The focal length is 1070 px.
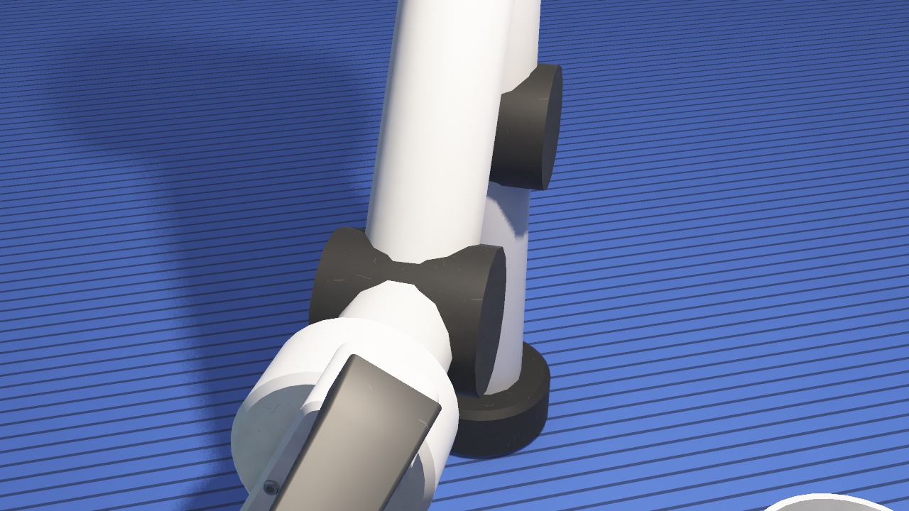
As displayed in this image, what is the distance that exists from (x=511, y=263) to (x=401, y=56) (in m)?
0.170

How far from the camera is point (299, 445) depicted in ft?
1.023

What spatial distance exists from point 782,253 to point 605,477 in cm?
28.9

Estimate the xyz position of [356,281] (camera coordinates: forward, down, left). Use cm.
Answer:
(43.5, 1.0, 4.0)

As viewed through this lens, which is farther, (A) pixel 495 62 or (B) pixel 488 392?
(B) pixel 488 392

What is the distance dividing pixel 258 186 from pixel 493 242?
38.5cm

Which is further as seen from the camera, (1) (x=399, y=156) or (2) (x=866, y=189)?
(2) (x=866, y=189)

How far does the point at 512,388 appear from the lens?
63.0 centimetres

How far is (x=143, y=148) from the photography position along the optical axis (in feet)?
3.142

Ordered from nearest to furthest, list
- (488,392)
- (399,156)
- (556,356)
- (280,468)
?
(280,468)
(399,156)
(488,392)
(556,356)

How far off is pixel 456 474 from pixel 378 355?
0.993 feet

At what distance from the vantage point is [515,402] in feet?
2.031

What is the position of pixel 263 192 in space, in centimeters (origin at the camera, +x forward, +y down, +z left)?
(89.2, -5.2, 15.8)

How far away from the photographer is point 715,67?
44.02 inches

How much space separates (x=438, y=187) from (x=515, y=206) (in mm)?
131

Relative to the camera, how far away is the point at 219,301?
0.761 metres

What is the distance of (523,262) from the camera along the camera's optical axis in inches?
23.22

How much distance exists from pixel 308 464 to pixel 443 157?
20.0cm

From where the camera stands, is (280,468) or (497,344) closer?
(280,468)

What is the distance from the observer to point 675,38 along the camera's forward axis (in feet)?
3.883

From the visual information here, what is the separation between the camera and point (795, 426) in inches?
25.77

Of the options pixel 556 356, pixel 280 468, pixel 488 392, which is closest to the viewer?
pixel 280 468

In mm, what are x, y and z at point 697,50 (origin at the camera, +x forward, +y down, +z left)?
(1155, -220, -262)
